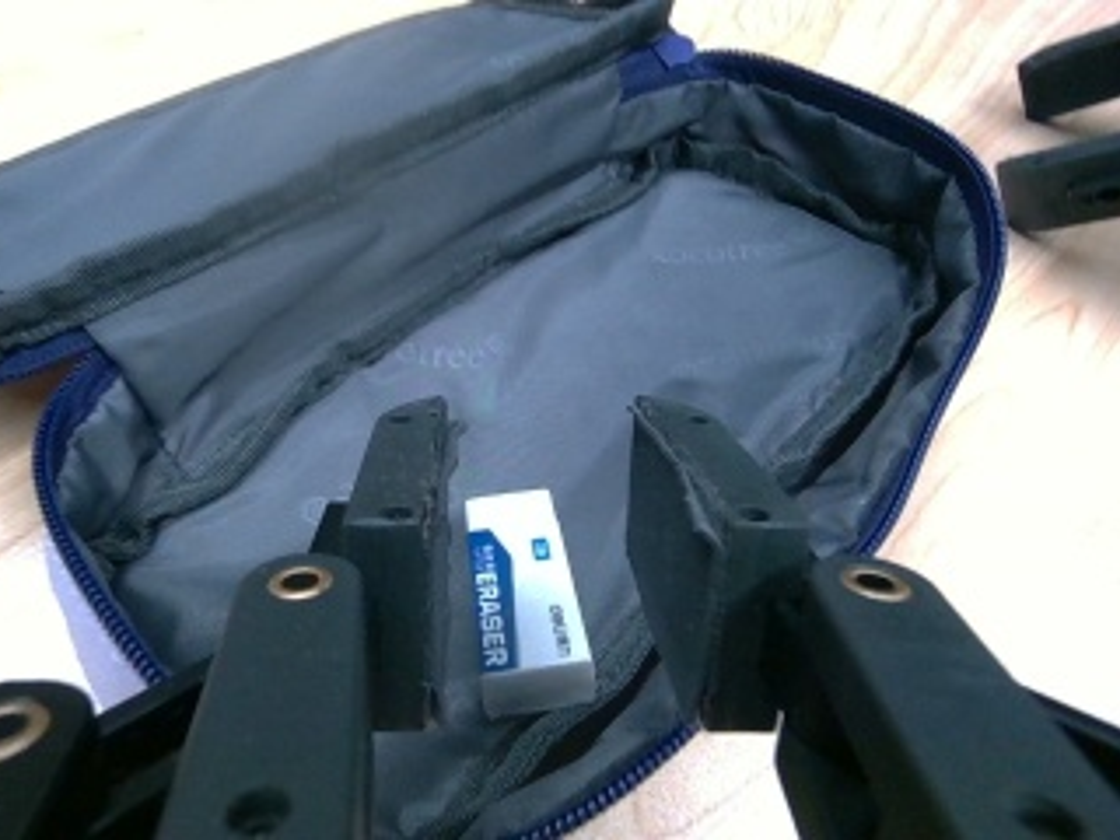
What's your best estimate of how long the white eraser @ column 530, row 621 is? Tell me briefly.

From one end to the other, the white eraser @ column 530, row 621 is roughly 38 millimeters.

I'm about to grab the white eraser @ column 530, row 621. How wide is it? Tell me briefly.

The white eraser @ column 530, row 621 measures 17 millimeters across.

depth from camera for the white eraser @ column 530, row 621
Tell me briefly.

From the lens, the white eraser @ column 530, row 621 is about 129 millimeters away.

